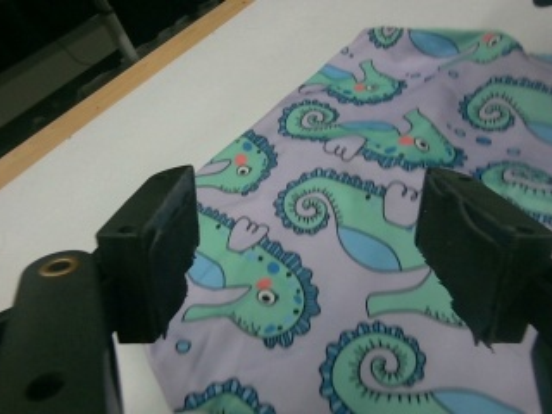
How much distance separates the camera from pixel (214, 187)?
23.5 cm, roughly.
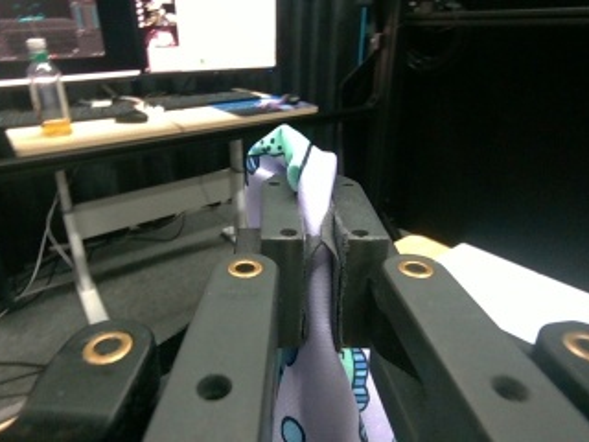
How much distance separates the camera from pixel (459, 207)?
145.4 cm, roughly.
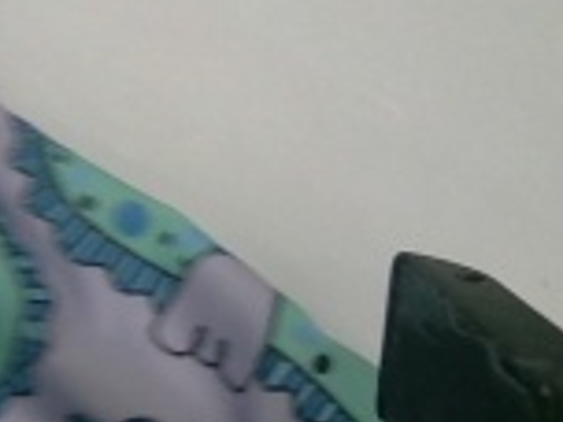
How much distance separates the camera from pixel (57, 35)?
18.0 cm, roughly.
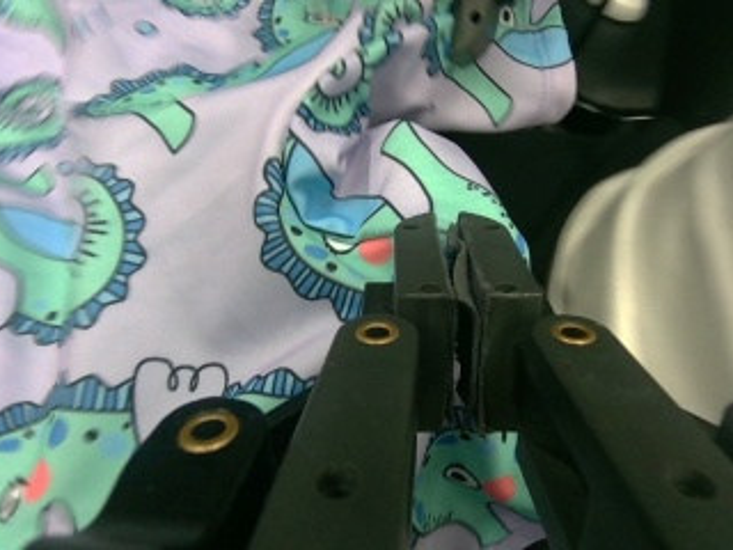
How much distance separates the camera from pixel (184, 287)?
11.9 cm, roughly.
